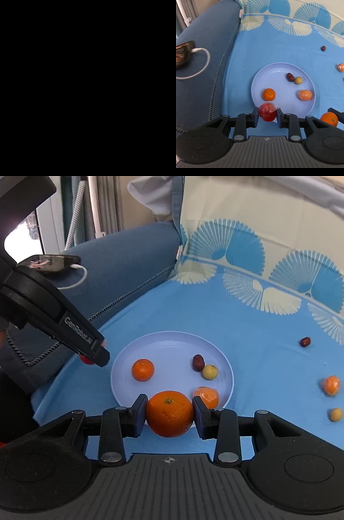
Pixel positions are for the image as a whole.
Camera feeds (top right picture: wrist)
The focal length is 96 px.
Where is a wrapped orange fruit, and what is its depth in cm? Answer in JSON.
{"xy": [340, 67], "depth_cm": 34.2}
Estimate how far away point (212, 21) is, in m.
0.24
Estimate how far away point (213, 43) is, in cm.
22.7
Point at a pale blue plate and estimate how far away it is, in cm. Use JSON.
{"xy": [296, 109], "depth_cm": 27.0}
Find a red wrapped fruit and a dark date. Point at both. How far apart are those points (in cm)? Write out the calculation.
Red wrapped fruit: pixel (267, 113), depth ≈ 12.8 cm
Dark date: pixel (323, 48), depth ≈ 39.3 cm
Difference across the image ≈ 35.6 cm
Depth difference = 39.3 − 12.8 = 26.5 cm
Total distance = √(difference across the image² + depth difference²) = √(35.6² + 26.5²) = 44.4 cm
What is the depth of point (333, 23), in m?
0.44
